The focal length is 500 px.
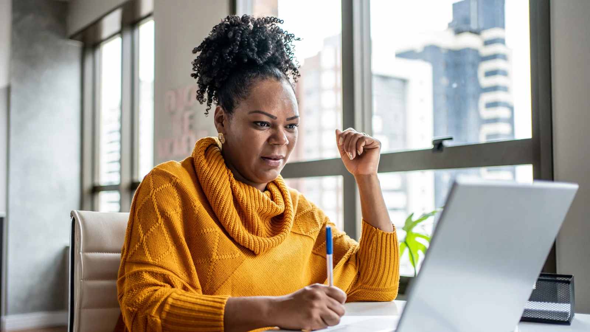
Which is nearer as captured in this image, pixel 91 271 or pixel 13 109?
pixel 91 271

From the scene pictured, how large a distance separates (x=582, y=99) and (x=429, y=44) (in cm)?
76

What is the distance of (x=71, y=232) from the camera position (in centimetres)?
135

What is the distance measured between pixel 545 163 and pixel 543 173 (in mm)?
32

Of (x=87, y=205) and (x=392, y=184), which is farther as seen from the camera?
(x=87, y=205)

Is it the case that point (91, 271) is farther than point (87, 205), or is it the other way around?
point (87, 205)

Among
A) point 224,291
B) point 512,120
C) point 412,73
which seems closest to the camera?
point 224,291

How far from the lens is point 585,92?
1.37m

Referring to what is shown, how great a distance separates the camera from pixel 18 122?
4.04 meters

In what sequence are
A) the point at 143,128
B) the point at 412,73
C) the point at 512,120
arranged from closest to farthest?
the point at 512,120
the point at 412,73
the point at 143,128

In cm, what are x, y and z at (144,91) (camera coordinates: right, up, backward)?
(-117, 58, -392)

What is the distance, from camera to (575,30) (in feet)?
4.59

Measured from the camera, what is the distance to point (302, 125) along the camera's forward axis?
2.64 m

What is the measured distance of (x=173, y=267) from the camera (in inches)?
42.4

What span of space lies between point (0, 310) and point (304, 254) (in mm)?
3538

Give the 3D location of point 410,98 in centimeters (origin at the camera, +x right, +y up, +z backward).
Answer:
(48, 28, -209)

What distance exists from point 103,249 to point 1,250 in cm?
312

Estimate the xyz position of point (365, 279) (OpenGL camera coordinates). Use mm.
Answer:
(194, -312, -1382)

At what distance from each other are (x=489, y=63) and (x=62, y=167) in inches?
144

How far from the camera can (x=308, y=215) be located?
1.45 m

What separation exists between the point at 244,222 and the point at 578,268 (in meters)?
0.93

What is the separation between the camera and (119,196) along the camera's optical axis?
3953mm

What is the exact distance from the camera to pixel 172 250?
3.63ft
